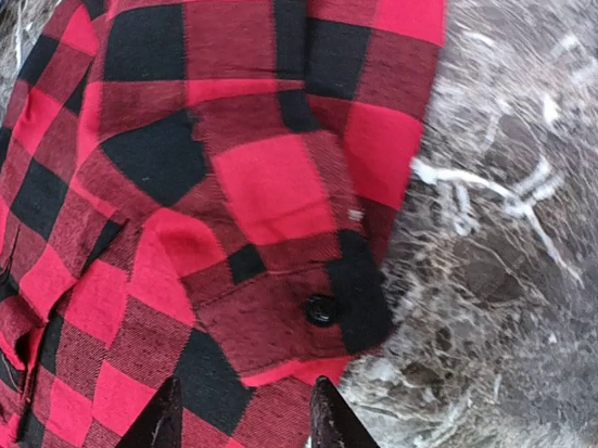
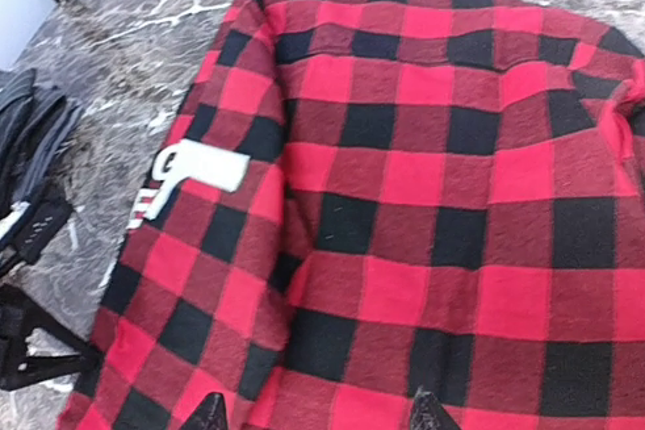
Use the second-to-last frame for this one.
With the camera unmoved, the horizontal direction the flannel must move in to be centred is right.
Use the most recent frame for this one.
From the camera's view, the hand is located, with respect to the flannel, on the left.
